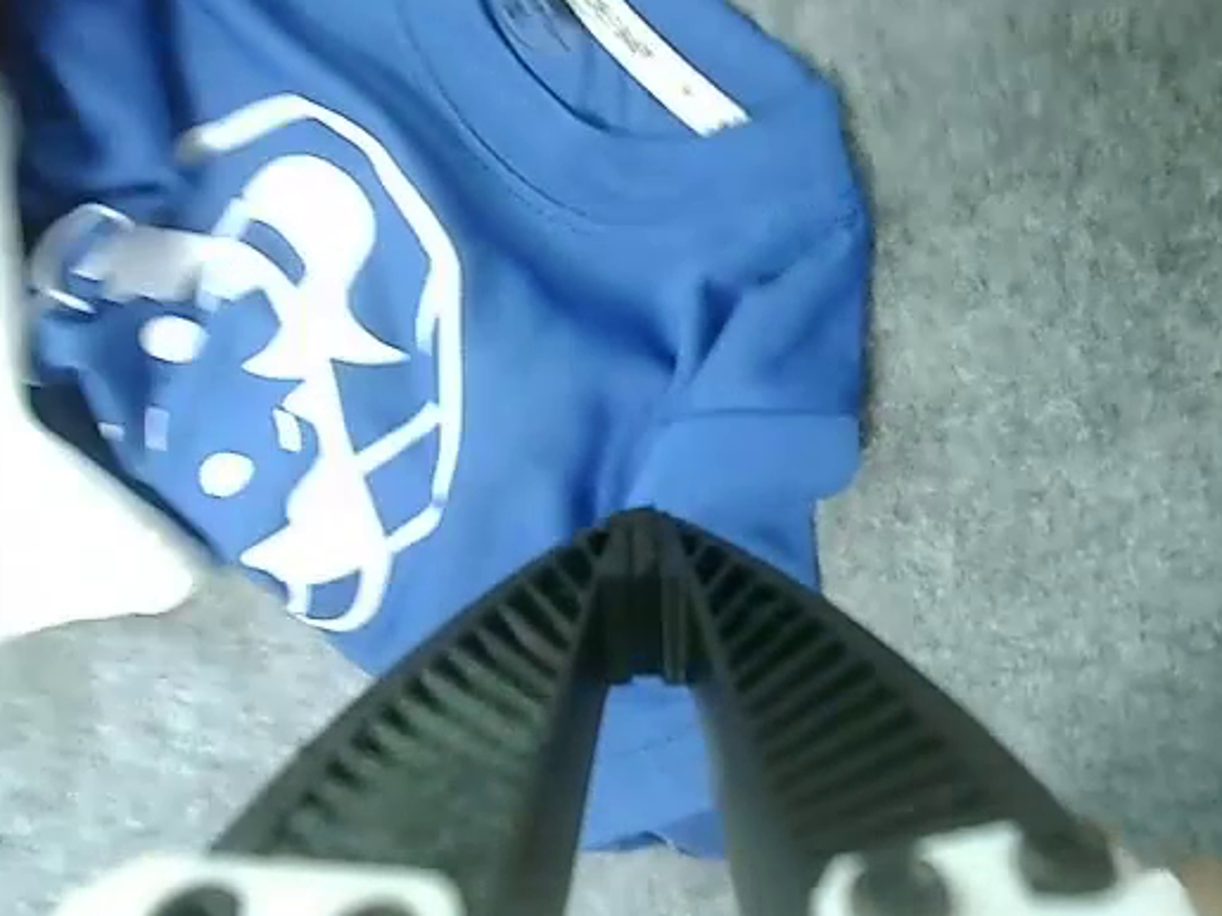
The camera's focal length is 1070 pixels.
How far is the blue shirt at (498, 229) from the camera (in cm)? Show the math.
Real size ≈ 19.3 cm
Edge pixels: (29, 229), (864, 229)
Size in pixels = 864 − 29 = 835 px
Distance from the camera = focal length × real size ÷ size in pixels = 1070 × 19.3 ÷ 835 = 24.7 cm
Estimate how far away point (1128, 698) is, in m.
0.244
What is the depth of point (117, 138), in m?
0.255
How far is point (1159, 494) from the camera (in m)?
0.240
